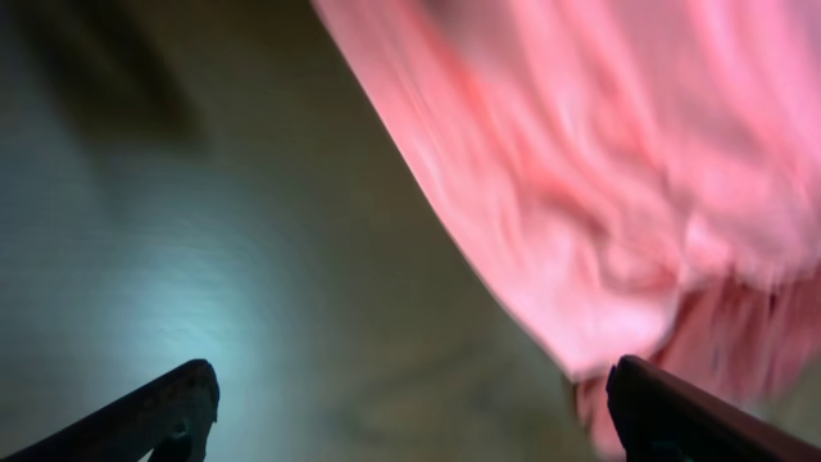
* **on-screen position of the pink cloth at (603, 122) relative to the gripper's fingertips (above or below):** above
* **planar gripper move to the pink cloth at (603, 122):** right by 4.2 inches; up by 1.0 inches
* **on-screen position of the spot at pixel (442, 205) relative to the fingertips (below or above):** above
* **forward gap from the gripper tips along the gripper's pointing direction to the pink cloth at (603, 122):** 6.5 inches
